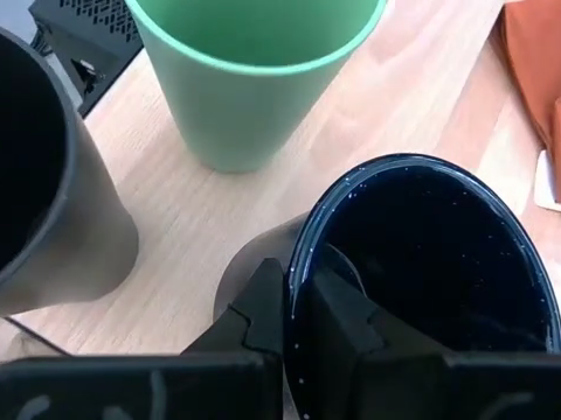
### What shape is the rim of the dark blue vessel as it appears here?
Rounded, like an oval

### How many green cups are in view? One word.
One

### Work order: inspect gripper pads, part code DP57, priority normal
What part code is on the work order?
The part code is DP57.

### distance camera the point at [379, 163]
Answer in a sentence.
Looking through the camera, the point at [379, 163] is about 4 in away.

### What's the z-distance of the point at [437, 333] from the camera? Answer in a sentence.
Along the camera's viewing axis, the point at [437, 333] is 6 in out.

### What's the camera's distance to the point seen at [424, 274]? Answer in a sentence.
The photo places the point seen at [424, 274] at a depth of 6 in.

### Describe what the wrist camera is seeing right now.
The black gripper is at the bottom of the view, holding or touching a glossy dark blue, speckled vessel. Other cup-like containers stand on a light wood-grain surface, one pale green and one dark grey-brown. There is a rust-coloured cloth-like item at the top right and a black perforated device at the top left.

